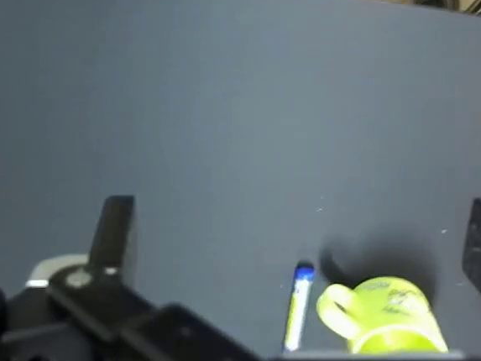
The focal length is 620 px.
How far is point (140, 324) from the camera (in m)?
0.10
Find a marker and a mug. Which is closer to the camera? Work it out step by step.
Marker: at (304, 272), depth ≈ 63.0 cm
Mug: at (378, 314), depth ≈ 56.4 cm
Depths: 56.4 < 63.0
Closer: mug
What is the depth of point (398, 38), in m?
0.56
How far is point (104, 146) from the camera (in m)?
0.64
